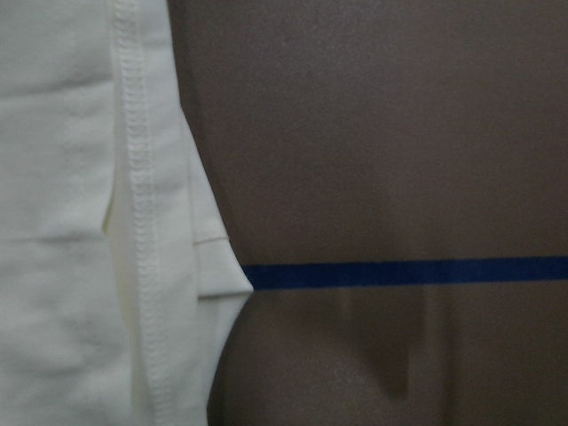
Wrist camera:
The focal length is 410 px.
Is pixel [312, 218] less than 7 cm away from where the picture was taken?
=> no
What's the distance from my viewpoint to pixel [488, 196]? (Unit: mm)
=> I'd say 165 mm.
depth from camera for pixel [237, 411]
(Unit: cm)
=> Approximately 15.7 cm.
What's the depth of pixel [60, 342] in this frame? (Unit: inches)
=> Pixel [60, 342] sits about 5.8 in away.
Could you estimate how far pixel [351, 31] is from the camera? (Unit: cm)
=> I'd say 15.7 cm.
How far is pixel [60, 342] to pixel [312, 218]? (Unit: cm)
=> Straight line: 10.1 cm.
